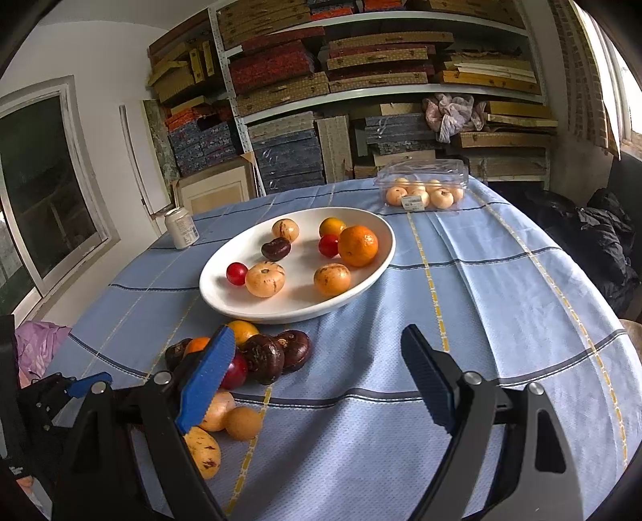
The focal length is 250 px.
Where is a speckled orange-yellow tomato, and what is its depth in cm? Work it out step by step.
Location: (331, 277)
Endpoints: (314, 284), (350, 275)
Size in pixels = sqrt((350 - 314)^2 + (284 - 275)^2) = 37 px
Physical size: about 3.8 cm
Distance from the camera = focal length * physical size / size in pixels = 250 * 3.8 / 37 = 25.7 cm
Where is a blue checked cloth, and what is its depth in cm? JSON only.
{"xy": [351, 444], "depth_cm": 13.5}
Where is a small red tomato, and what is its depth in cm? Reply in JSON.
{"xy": [328, 245], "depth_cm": 32.0}
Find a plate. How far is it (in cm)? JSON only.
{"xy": [299, 301], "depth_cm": 26.9}
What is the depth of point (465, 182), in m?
0.339
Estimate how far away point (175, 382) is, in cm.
6.8
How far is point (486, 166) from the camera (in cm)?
102.3
